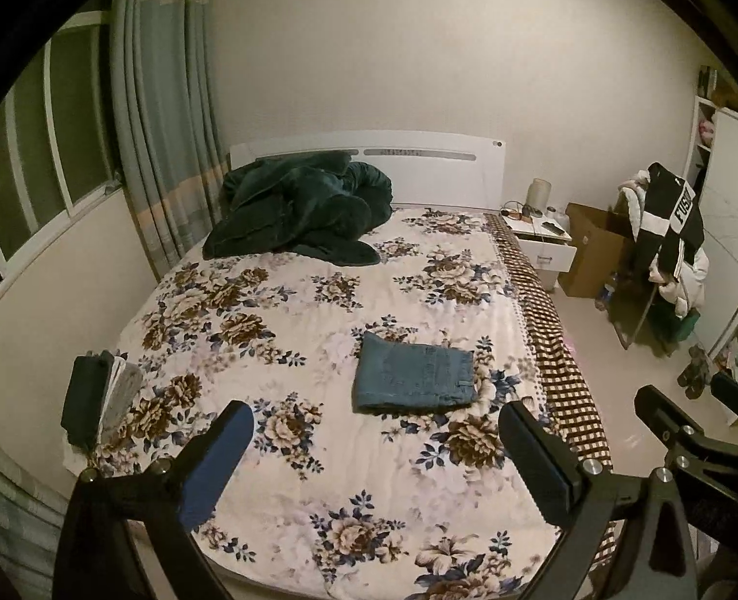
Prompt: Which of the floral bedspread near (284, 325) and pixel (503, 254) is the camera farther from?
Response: pixel (503, 254)

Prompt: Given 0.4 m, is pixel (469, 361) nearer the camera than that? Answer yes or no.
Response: no

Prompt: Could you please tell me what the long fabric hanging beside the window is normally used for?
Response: Covering the window

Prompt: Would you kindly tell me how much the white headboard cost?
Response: Can't tell its price from the photo

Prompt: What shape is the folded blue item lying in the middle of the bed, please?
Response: It is roughly rectangular.

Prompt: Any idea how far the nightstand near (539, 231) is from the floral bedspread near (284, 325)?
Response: approximately 1.58 m

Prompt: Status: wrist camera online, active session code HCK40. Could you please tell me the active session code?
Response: The active session code is HCK40.

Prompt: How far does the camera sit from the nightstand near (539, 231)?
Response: approximately 1.61 m

